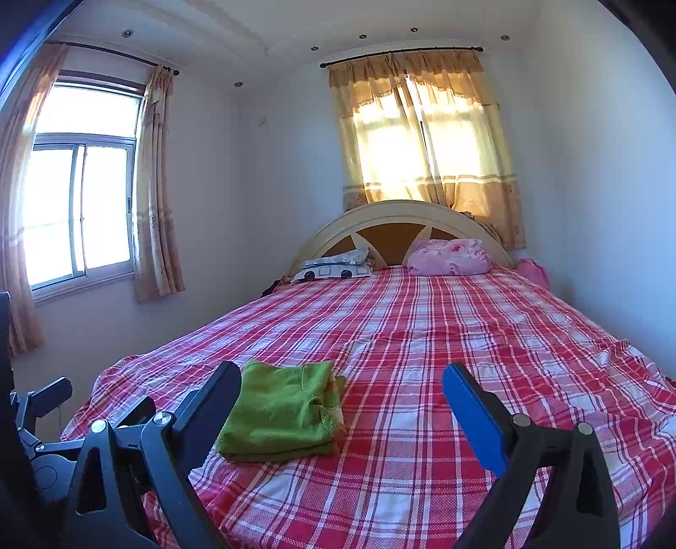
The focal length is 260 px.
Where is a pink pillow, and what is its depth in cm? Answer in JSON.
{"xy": [433, 258], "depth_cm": 160.7}
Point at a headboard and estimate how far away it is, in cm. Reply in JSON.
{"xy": [391, 225], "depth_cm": 200.8}
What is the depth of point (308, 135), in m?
2.106
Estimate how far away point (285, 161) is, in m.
2.225
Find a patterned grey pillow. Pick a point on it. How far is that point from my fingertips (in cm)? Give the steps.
Where the fingertips would meet: at (342, 362), depth ≈ 12.9 cm
Patterned grey pillow: at (358, 256), depth ≈ 190.7 cm
Ahead = object depth - fingertip depth = 190.7 - 12.9 = 177.8 cm
Right of the fingertips ≈ 12.8 cm
Down from the fingertips ≈ -29.0 cm
Distance = sqrt(ahead^2 + right^2 + down^2) = sqrt(177.8^2 + 12.8^2 + (-29.0)^2) = 180.6 cm
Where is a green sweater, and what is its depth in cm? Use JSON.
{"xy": [287, 414], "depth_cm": 38.2}
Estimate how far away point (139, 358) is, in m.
0.704
